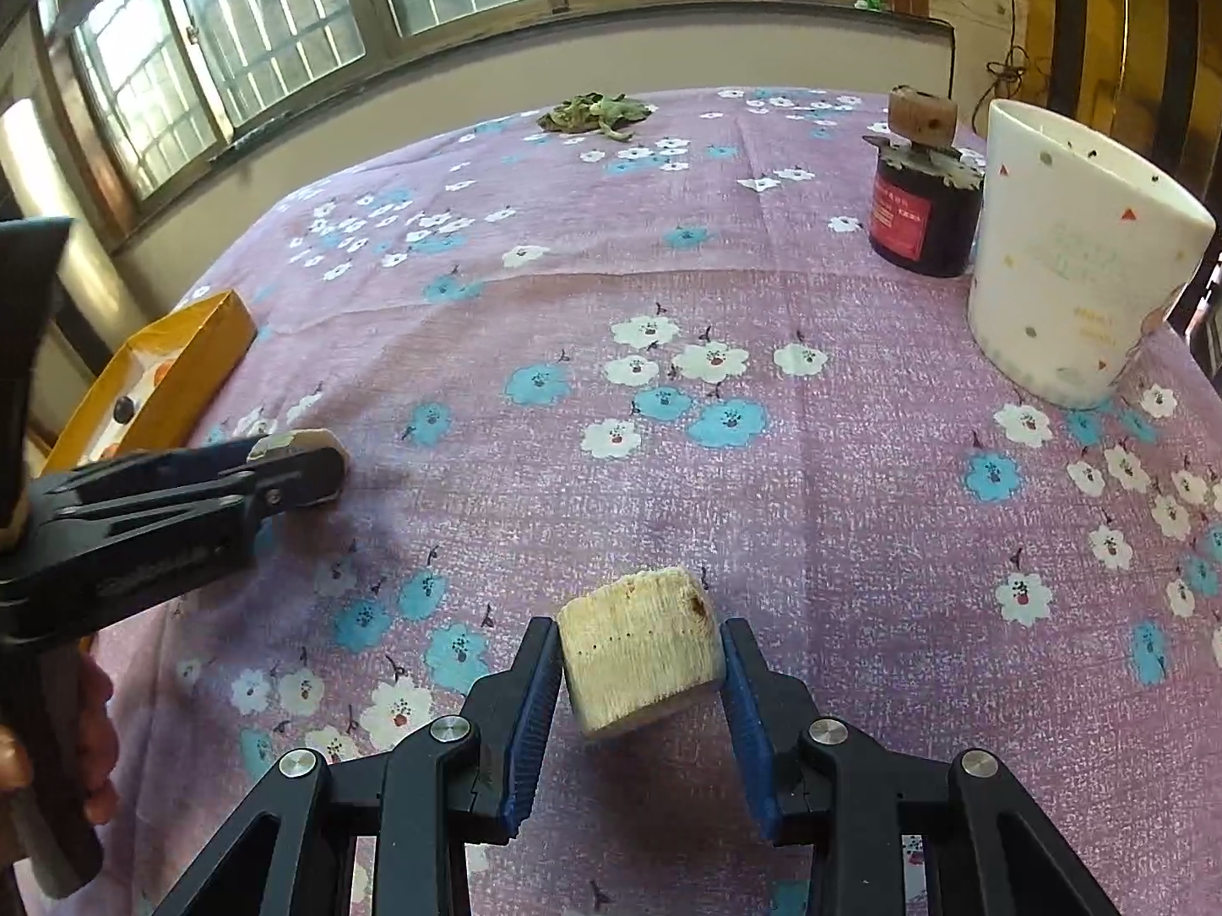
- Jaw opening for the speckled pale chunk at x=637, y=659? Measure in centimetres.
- 3.4 centimetres.
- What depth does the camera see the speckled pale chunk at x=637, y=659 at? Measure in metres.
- 0.100 metres.
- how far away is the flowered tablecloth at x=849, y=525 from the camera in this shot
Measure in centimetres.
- 14.7 centimetres.
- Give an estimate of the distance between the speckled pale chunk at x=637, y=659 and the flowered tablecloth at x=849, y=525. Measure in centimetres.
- 8.3 centimetres.
